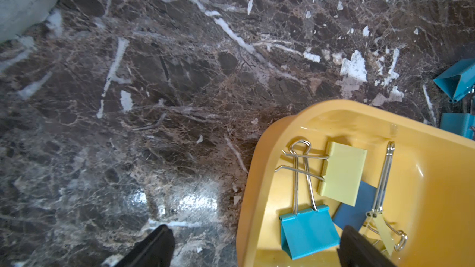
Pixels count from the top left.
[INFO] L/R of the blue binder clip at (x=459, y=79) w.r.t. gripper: right
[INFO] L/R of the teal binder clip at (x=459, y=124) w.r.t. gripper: right
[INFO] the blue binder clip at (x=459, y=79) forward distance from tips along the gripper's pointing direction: 154 mm
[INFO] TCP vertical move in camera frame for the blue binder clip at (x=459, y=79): up
